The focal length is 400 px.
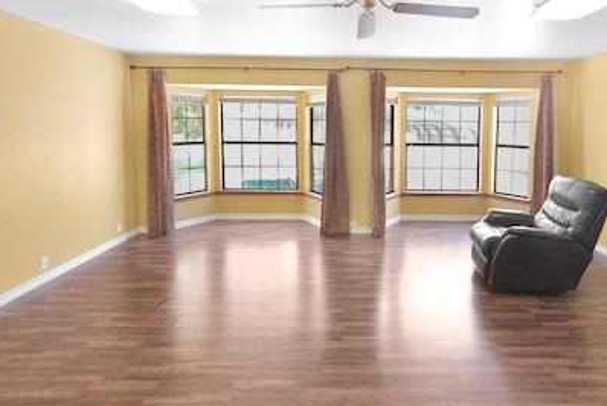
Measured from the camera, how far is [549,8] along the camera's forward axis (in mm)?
2672

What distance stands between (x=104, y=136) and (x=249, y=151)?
2.37m

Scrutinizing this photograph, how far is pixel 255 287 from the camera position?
13.5ft

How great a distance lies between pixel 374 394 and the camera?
2434mm

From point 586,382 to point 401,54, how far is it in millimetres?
4032

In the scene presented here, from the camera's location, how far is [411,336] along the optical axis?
3049 millimetres

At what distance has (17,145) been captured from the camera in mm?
3925

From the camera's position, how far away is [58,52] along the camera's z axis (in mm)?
4346

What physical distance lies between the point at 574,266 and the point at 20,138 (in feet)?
17.0

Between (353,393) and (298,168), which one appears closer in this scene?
(353,393)

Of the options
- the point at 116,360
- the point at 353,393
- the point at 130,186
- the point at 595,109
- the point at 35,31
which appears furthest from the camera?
the point at 130,186

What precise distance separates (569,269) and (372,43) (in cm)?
307

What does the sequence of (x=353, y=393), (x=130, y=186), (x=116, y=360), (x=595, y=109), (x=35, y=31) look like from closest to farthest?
(x=353, y=393)
(x=116, y=360)
(x=35, y=31)
(x=595, y=109)
(x=130, y=186)

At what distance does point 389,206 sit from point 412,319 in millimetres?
3345

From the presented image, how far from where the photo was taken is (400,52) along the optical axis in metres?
4.88

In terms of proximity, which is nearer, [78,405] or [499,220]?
[78,405]

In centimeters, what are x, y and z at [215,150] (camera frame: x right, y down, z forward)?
(-145, -94, 704)

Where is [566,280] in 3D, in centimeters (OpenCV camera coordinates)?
(245, 71, 354)

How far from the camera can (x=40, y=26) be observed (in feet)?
13.3

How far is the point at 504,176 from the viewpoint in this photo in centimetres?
639

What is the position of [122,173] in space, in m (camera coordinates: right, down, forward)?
(-2.40, -0.44, 5.77)

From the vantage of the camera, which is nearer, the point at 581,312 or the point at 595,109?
the point at 581,312

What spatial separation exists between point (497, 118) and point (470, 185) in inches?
49.0
